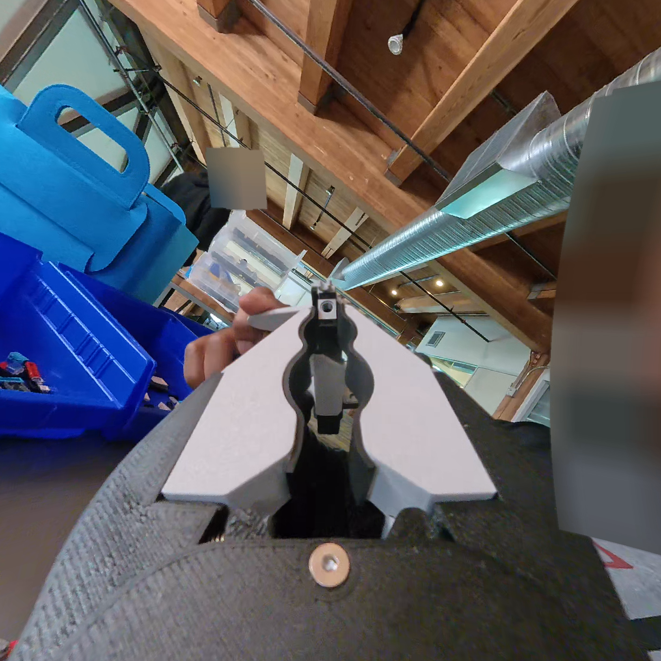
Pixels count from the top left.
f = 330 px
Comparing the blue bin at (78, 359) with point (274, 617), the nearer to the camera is point (274, 617).
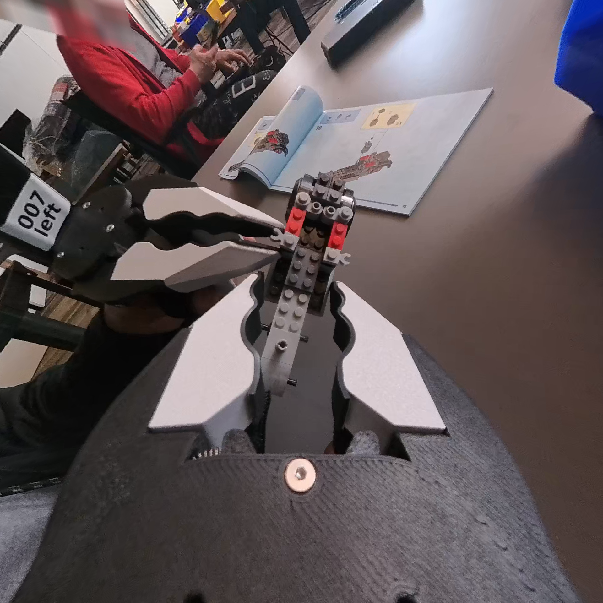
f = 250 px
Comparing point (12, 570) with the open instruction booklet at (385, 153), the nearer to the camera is point (12, 570).
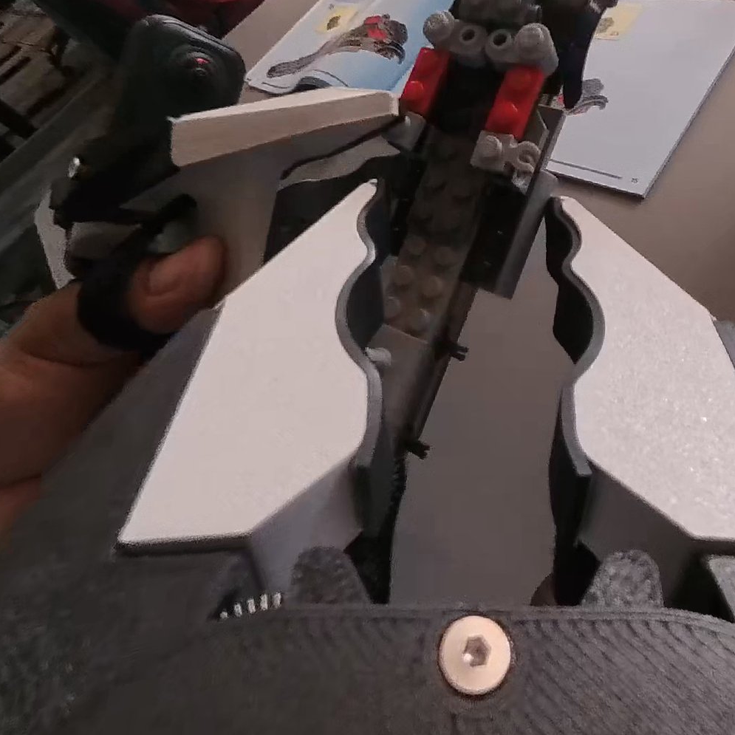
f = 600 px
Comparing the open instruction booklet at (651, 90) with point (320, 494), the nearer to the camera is point (320, 494).
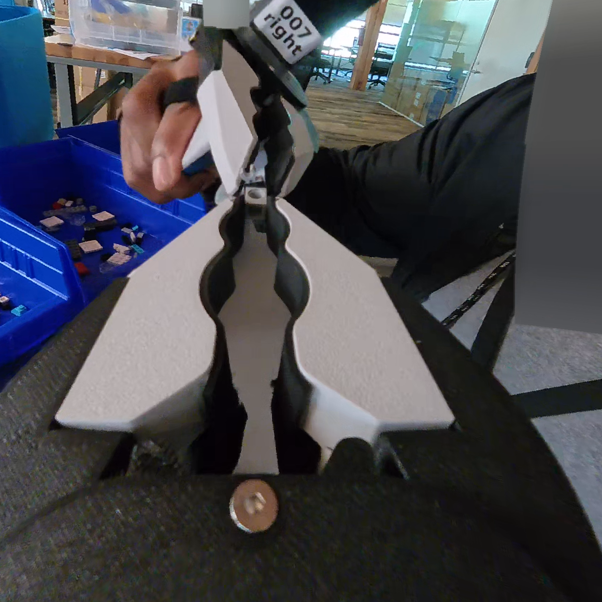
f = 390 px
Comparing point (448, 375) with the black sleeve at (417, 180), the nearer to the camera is point (448, 375).
